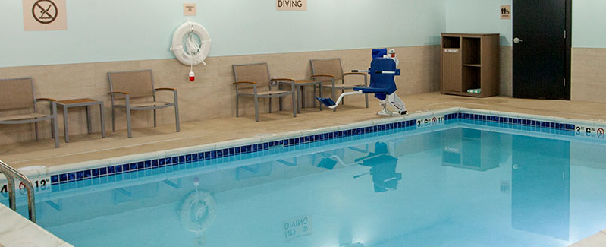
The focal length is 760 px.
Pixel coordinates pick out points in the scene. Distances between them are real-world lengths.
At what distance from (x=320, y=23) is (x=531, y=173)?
15.2 feet

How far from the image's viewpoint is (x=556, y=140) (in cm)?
836

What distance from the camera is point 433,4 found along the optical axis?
12139 millimetres

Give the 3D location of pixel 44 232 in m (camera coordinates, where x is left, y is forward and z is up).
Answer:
(1.48, 4.59, -0.64)

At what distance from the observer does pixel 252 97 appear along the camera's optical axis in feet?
32.7

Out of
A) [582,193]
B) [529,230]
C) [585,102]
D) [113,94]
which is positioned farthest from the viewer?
[585,102]

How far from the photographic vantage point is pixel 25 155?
24.4ft

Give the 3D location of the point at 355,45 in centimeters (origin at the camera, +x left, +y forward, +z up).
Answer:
(-79, 1113, 112)

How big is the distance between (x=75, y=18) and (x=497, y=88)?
6.22 metres

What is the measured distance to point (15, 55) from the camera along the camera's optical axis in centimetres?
826

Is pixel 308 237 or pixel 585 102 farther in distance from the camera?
pixel 585 102

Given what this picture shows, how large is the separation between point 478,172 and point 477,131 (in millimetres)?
2389

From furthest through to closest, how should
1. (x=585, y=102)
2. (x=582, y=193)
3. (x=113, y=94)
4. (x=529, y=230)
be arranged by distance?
(x=585, y=102)
(x=113, y=94)
(x=582, y=193)
(x=529, y=230)

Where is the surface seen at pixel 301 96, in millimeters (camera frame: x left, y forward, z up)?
(-5, 10414, 351)

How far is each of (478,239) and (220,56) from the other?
5.49 meters

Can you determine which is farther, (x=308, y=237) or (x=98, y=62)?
(x=98, y=62)

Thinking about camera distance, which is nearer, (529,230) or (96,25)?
(529,230)

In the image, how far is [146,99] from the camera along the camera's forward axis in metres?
9.18

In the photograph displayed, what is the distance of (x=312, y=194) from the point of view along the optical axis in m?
6.31

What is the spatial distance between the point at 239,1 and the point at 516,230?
225 inches

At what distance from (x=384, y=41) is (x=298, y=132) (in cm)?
359

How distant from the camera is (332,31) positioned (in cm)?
1085

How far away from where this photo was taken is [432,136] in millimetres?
8983
